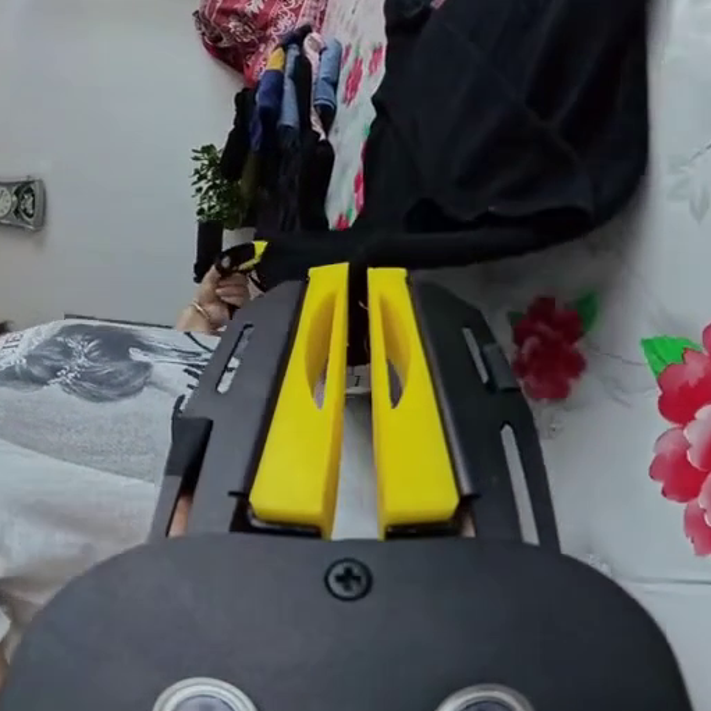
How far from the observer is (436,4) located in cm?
35.7

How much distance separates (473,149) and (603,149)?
0.117 meters

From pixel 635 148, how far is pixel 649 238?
0.053 m

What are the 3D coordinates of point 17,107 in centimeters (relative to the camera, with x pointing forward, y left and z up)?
(118.3, 165.7, 111.9)

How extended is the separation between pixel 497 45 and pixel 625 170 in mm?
188

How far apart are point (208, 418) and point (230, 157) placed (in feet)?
4.136

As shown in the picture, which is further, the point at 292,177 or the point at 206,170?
the point at 206,170

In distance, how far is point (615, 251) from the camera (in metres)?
0.200

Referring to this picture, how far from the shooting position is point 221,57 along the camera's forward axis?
1384 millimetres

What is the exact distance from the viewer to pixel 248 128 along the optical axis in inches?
38.57

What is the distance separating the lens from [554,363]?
0.807 feet

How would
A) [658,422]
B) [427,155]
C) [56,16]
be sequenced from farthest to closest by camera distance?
1. [56,16]
2. [427,155]
3. [658,422]

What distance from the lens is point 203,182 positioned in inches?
55.78

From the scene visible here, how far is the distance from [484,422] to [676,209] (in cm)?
18.7

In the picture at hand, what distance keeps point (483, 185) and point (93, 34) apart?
211.3 centimetres

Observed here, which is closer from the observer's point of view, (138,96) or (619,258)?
(619,258)

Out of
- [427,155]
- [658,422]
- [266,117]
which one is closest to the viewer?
[658,422]

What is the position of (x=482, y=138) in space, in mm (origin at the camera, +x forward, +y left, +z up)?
(271, -105, 168)

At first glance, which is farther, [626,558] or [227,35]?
[227,35]

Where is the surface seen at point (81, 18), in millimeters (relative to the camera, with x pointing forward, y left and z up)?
(1111, 1333, 1560)

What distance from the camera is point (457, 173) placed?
1.006 ft

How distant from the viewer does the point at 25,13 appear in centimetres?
97.9

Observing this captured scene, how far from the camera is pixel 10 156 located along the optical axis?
1.265 meters
